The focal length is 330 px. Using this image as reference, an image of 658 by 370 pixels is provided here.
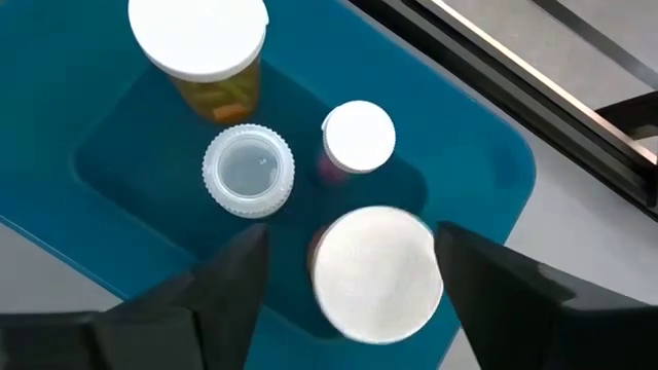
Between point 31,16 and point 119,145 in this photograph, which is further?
point 119,145

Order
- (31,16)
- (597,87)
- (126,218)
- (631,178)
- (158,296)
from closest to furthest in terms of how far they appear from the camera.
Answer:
(158,296) < (31,16) < (126,218) < (631,178) < (597,87)

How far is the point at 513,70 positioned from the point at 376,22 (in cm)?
8.5

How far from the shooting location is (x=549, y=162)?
0.203 m

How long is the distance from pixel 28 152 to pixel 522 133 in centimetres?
25.0

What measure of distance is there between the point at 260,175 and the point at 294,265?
0.069 metres

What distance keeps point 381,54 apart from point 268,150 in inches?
2.42

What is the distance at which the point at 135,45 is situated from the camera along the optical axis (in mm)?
156

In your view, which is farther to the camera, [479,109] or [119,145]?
[119,145]

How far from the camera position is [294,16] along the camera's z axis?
143 mm

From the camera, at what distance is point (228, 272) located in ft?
0.235

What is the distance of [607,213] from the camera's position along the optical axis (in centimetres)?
20.4

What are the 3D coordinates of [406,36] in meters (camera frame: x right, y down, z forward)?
(0.047, -0.085, 0.195)

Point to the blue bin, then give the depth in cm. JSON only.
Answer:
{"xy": [483, 176], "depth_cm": 14.3}

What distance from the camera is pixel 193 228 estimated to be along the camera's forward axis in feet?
0.544

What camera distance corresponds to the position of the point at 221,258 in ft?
0.260

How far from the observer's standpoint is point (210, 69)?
0.375 feet

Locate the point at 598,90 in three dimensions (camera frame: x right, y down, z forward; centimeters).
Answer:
(95.1, -31.9, 115.9)

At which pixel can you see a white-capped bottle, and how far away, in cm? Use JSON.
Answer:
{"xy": [375, 272], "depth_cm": 11.4}
